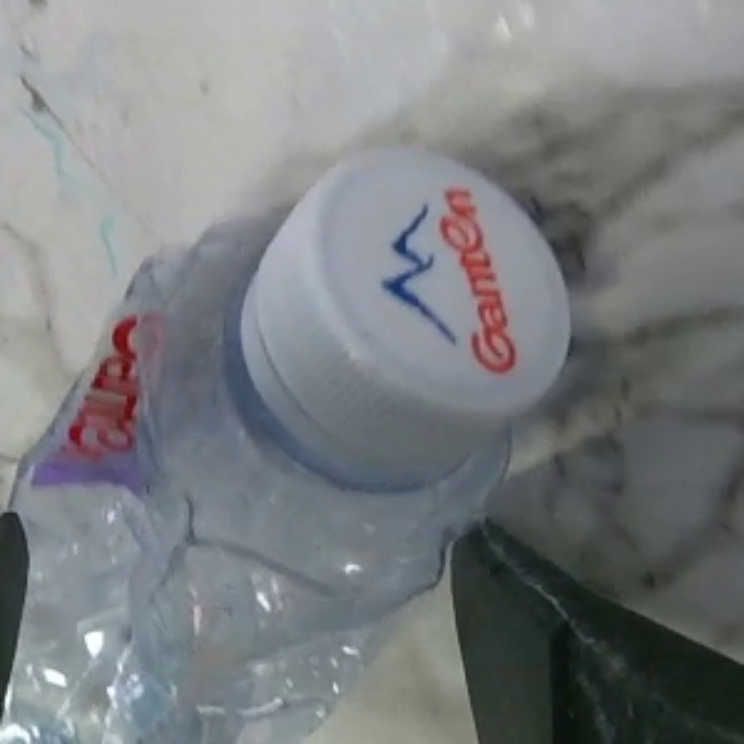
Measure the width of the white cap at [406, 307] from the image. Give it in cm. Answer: 3.7
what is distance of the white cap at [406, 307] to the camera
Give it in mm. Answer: 103
